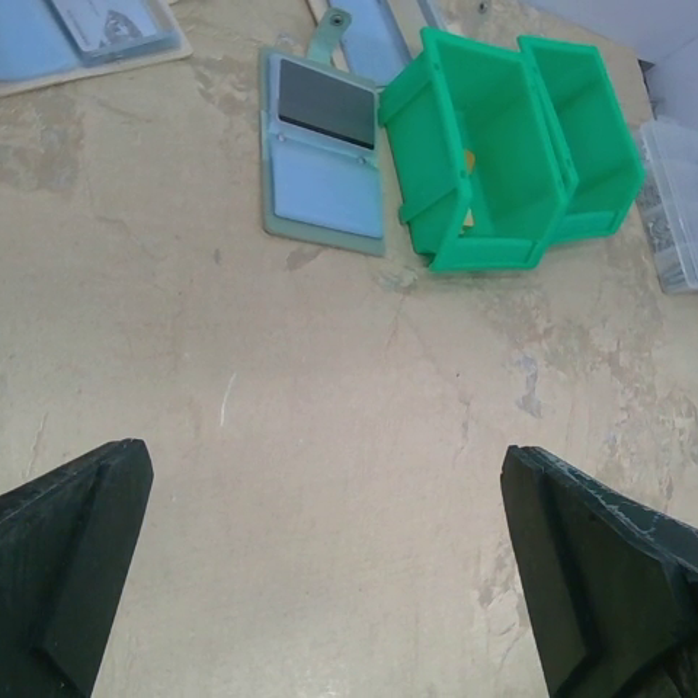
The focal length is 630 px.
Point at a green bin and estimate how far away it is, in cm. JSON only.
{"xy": [468, 83], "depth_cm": 55.4}
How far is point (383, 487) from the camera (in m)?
0.454
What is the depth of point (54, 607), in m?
0.101
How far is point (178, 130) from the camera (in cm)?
43.3
